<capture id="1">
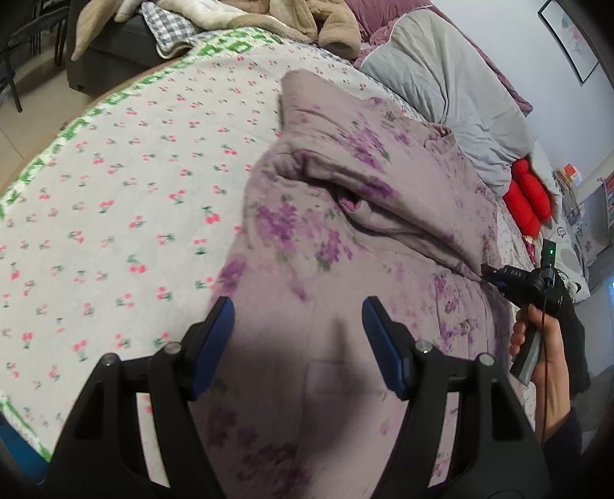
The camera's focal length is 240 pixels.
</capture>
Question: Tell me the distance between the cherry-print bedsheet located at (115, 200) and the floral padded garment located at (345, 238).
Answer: 20.5 cm.

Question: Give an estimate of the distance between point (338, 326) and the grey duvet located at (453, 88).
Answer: 81.0 cm.

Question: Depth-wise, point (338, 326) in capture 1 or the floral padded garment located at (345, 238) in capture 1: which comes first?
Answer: Point (338, 326) in capture 1.

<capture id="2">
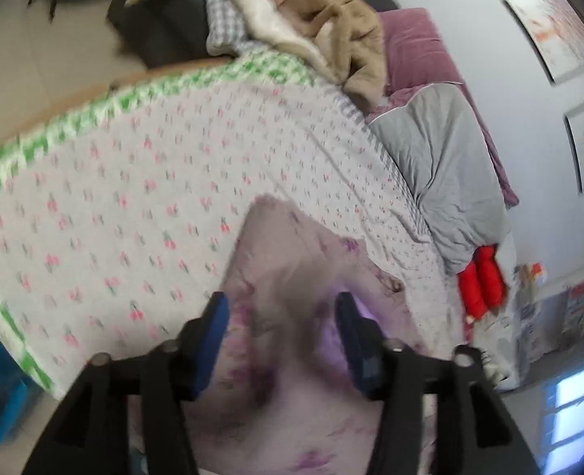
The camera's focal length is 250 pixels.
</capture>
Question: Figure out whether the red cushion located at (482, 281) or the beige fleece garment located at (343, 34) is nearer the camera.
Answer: The beige fleece garment.

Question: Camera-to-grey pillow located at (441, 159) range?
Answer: 73.4 cm.

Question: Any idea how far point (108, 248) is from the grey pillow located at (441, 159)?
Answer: 93.3 cm.

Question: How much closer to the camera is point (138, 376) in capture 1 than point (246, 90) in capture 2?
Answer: 35.0 cm.

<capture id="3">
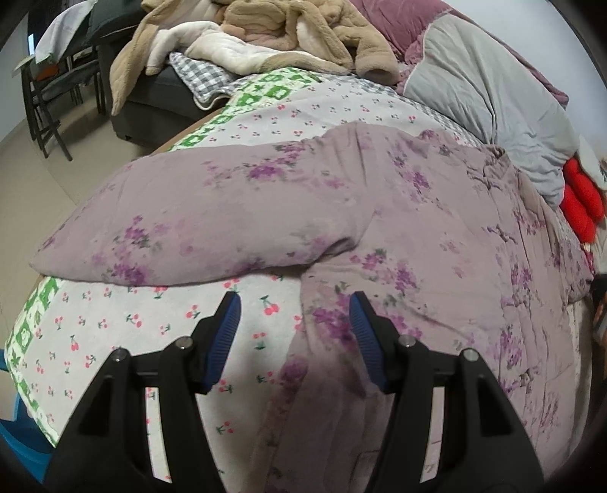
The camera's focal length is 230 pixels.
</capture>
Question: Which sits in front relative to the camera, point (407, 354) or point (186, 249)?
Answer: Point (407, 354).

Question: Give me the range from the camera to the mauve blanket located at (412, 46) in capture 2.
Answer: 69.2 cm.

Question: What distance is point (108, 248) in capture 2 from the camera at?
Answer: 19.5 cm.

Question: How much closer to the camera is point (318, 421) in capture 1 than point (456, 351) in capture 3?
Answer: 2.7 cm.

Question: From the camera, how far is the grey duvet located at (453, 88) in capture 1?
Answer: 51.2 cm.

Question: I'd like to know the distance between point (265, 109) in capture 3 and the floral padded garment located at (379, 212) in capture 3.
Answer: 26.2 cm.

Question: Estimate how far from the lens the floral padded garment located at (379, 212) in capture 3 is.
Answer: 21.1 cm.

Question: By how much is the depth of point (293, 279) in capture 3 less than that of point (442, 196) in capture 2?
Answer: 58.1 cm.

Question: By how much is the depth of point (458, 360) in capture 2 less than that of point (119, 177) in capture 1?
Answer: 10.5 cm.

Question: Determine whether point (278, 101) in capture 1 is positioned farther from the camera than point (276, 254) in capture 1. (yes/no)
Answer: Yes.

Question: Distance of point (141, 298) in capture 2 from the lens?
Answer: 19.7 cm.

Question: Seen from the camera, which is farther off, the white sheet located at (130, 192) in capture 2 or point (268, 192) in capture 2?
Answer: Point (268, 192) in capture 2.

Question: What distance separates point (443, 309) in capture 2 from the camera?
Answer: 71.5 cm.

